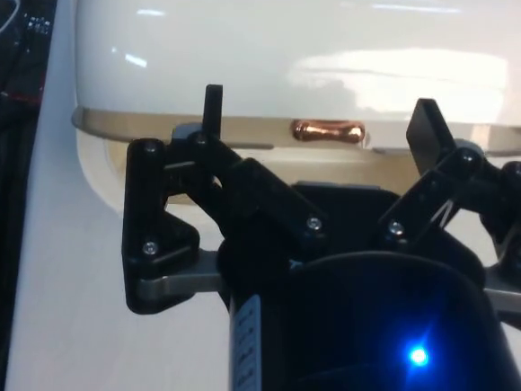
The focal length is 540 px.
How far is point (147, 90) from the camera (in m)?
0.312
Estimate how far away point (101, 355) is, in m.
0.672
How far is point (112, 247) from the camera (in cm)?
63.3
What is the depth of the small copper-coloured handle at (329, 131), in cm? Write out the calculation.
Actual size ~ 4.3 cm
Opposite edges: (292, 130), (364, 132)
Apparent size = sqrt((364 - 292)**2 + (132 - 130)**2) = 72 px
Depth = focal length * actual size / apparent size = 540 * 4.3 / 72 = 32.2 cm
